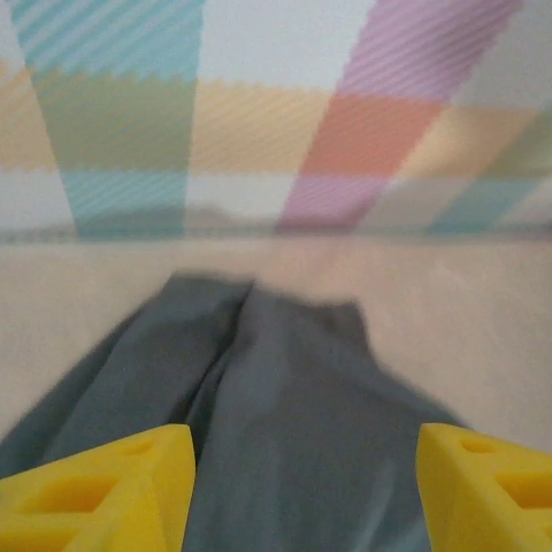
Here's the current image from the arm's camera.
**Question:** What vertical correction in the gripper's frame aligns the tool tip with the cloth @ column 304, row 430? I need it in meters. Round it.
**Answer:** down 0.19 meters

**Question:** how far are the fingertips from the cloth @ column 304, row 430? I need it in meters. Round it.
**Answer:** about 0.27 meters

